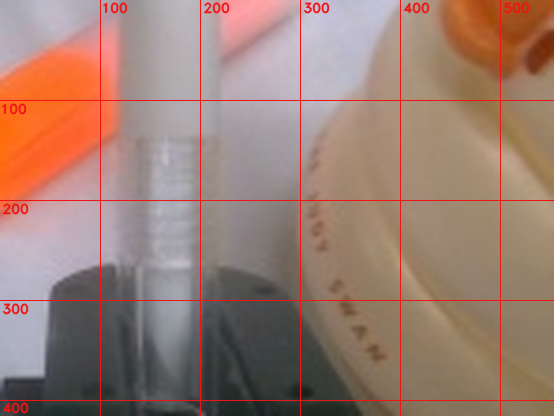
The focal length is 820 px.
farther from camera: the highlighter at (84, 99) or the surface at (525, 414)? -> The highlighter at (84, 99)
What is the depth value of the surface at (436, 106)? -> 136 millimeters
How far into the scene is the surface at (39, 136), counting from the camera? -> 165 millimeters
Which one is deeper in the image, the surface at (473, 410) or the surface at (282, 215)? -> The surface at (282, 215)
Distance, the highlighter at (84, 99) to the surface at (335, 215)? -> 59 millimeters
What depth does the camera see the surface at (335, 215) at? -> 162 millimeters
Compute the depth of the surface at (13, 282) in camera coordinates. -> 158 millimeters
